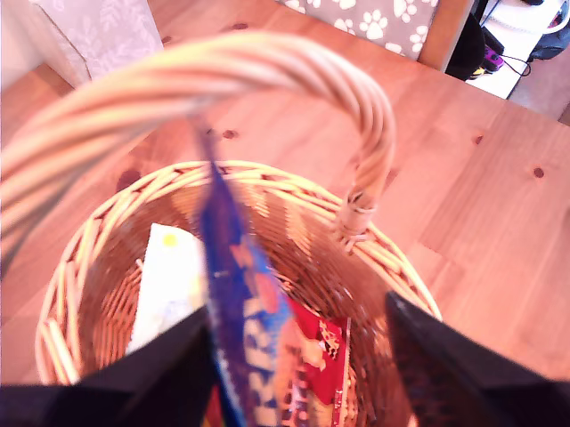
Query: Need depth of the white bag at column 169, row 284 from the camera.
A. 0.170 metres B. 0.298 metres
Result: A. 0.170 metres
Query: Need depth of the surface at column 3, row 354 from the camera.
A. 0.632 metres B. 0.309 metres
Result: B. 0.309 metres
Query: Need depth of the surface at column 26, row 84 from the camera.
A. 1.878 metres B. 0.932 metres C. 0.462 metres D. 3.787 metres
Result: C. 0.462 metres
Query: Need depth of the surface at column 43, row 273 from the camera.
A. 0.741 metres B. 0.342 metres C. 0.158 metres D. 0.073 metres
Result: B. 0.342 metres
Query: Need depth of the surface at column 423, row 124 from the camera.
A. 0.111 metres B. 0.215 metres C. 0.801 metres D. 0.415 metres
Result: D. 0.415 metres
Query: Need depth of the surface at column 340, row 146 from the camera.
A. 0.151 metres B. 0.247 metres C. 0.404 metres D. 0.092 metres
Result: C. 0.404 metres
